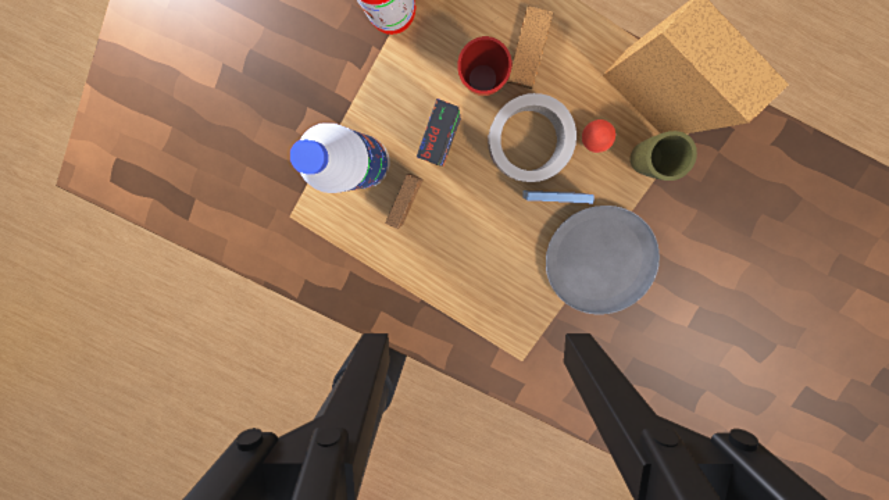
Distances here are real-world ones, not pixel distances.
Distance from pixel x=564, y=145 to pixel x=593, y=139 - 3.9 cm
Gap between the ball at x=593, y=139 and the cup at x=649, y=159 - 2.9 cm
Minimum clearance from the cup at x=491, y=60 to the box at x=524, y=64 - 1.0 cm
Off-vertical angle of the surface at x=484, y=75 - 89°
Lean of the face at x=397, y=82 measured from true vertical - 90°
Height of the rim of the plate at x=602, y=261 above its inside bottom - 1.2 cm
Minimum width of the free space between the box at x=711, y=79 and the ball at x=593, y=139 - 3.9 cm
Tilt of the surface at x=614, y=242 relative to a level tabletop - 0°
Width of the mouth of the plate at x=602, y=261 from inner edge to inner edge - 14.4 cm
